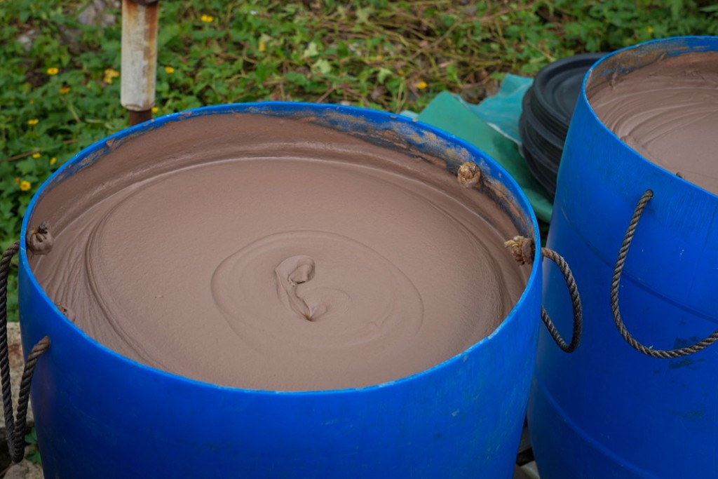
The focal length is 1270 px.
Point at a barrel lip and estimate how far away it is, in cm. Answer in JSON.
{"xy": [278, 109], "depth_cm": 148.8}
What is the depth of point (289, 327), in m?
1.267
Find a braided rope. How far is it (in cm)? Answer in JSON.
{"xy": [573, 303], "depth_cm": 136.9}
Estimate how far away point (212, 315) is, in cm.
127.3
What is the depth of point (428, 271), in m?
1.361
